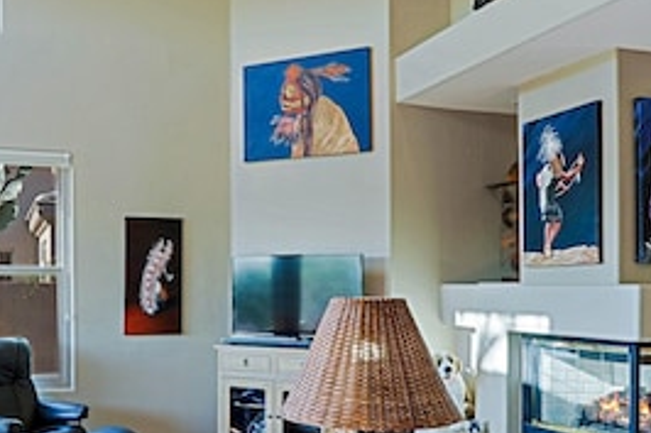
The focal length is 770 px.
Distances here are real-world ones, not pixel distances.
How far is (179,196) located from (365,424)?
4.64 m

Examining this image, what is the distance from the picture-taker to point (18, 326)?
5.62 metres

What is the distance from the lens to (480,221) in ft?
19.9

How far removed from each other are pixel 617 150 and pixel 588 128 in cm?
25

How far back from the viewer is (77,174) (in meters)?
5.77

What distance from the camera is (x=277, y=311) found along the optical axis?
572 cm

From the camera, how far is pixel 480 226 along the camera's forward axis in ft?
19.8

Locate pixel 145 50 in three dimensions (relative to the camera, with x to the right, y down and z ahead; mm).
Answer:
(-1446, -1314, 6073)

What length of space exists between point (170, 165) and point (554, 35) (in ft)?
10.0

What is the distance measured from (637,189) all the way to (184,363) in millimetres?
3420

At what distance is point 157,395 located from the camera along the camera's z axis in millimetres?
5834

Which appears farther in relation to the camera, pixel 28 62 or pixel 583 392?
pixel 28 62

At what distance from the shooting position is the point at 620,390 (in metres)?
4.47

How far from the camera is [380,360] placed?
172cm

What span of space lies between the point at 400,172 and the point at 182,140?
1743mm

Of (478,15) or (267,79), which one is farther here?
(267,79)

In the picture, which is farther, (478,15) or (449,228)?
(449,228)

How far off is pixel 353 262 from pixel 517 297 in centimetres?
118

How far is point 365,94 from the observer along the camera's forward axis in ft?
19.2

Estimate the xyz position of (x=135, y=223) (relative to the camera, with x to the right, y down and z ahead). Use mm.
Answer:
(-1497, 61, 5886)

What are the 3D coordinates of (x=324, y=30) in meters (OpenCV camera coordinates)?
(-0.04, -1.41, 6.06)
